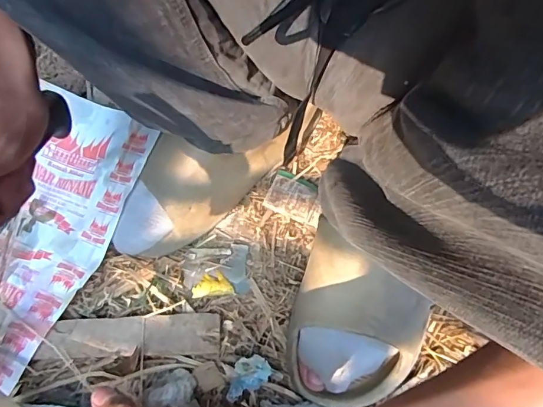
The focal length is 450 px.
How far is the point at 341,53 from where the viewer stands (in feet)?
1.087

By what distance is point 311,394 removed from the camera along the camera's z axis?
36.8 centimetres

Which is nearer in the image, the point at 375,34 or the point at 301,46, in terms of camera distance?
the point at 375,34

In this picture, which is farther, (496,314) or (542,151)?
(496,314)

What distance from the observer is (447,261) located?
0.150m

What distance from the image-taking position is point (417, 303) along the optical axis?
1.251 ft

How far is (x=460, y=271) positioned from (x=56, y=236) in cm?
40.6

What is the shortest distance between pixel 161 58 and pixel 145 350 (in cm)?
24.0

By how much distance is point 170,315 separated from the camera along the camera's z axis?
1.292 ft

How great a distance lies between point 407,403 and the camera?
0.710 ft

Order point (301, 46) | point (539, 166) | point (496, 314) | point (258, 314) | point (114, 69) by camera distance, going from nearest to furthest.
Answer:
point (539, 166), point (496, 314), point (114, 69), point (301, 46), point (258, 314)

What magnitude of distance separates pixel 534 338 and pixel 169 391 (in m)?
0.315

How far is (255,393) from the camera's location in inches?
14.23

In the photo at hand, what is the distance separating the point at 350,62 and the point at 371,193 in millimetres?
100

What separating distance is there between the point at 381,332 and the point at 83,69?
0.288 m

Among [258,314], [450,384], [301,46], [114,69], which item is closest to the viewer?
[450,384]

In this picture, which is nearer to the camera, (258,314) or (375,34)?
(375,34)

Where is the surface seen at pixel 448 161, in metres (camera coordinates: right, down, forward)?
(0.039, -0.009, 0.102)

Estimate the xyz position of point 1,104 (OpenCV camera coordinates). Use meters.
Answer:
(-0.141, -0.051, 0.226)

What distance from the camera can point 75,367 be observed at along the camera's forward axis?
37.9cm

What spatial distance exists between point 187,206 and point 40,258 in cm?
15.3

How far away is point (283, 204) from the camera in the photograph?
1.523 feet

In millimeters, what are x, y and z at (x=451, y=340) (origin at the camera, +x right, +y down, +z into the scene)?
(154, 118, 393)
